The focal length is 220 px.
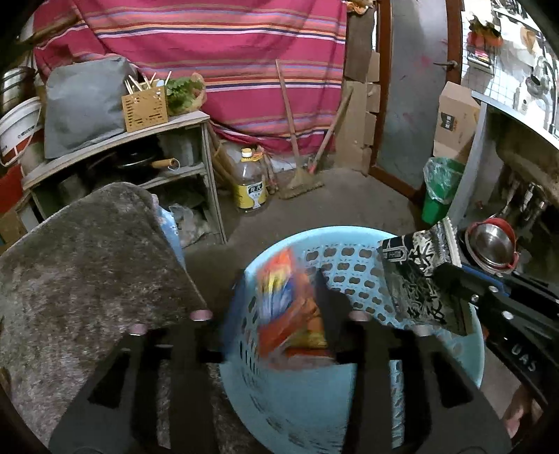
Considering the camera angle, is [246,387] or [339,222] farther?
[339,222]

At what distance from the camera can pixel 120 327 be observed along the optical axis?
0.133 metres

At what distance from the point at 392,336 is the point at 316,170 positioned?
148.6 centimetres

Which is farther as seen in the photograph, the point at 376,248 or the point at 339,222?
the point at 339,222

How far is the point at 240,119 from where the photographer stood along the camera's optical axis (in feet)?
3.500

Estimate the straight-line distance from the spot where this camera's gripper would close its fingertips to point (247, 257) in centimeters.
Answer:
77.8

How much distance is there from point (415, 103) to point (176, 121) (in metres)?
1.302

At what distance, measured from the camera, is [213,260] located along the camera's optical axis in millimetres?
876

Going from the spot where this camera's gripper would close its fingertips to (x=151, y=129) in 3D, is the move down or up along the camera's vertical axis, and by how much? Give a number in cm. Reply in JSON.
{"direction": "up", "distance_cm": 32.5}

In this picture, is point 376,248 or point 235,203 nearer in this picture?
point 376,248

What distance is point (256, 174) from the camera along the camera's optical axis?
103.1 cm

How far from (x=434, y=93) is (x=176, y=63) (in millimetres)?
1382

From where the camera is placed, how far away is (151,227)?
27.6 centimetres

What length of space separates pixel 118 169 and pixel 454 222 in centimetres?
125.0

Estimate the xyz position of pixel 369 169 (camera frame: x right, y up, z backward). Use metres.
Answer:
(0.678, 0.401, -1.493)

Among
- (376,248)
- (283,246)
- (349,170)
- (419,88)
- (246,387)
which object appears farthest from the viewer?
(349,170)

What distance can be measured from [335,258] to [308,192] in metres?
1.068

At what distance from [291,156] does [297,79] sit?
0.504m

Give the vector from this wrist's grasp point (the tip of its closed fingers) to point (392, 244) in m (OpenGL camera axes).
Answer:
(0.102, 0.015, -0.044)

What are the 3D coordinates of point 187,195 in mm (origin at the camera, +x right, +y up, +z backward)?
(-429, 131, -940)

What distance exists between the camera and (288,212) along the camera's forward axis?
112.9cm

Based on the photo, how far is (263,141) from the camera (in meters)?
1.199

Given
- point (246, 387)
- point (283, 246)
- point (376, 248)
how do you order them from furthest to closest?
point (376, 248)
point (283, 246)
point (246, 387)

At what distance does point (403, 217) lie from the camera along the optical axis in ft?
3.692

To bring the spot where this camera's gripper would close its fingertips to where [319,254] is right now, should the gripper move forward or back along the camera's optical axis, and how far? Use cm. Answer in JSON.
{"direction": "forward", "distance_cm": 11.2}

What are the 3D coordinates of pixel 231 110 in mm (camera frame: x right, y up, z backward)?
(-253, 595, -1013)

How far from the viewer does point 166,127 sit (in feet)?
1.839
